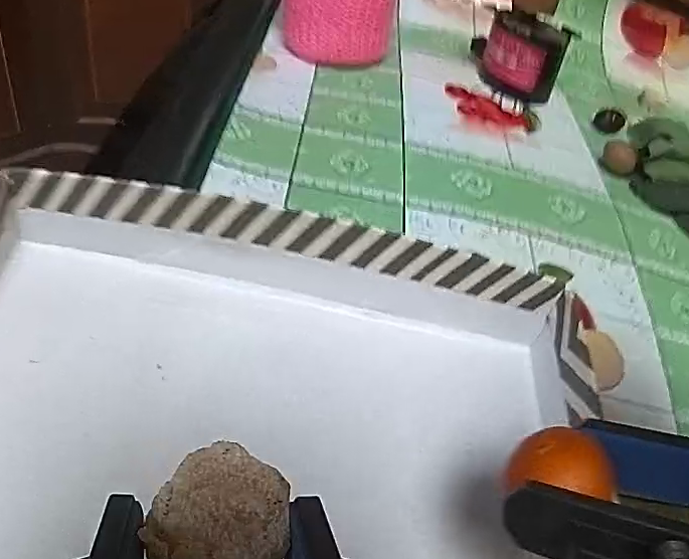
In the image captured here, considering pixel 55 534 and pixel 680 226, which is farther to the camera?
pixel 680 226

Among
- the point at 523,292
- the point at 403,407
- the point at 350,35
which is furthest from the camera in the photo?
the point at 350,35

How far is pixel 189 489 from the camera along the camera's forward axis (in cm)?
10.7

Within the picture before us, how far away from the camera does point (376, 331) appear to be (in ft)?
0.782

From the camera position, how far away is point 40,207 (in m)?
0.217

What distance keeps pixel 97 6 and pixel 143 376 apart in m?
1.217

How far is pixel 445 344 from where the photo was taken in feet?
0.797

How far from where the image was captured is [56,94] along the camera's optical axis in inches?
51.54

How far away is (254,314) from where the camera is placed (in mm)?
229

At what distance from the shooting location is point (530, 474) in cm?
14.9

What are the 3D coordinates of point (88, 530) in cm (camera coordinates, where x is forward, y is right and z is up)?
(15.8, -7.3, -7.2)

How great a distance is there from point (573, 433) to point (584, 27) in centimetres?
49.2

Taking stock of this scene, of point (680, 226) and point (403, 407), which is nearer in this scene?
point (403, 407)

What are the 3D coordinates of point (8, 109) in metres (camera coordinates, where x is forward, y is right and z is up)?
(1.266, -0.758, 0.427)

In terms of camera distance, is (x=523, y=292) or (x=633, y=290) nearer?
(x=523, y=292)

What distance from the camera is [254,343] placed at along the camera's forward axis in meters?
0.220

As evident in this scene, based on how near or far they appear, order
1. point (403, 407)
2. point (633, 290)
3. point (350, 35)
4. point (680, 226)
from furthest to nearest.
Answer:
point (350, 35) → point (680, 226) → point (633, 290) → point (403, 407)

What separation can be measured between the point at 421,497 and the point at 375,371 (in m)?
0.051

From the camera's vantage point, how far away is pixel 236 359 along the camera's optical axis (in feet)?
0.701

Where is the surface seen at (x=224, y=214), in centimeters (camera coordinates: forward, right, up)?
(22.4, -4.3, 2.4)

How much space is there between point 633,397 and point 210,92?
276 mm

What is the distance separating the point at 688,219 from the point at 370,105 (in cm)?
21.7

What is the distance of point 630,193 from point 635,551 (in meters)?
0.308
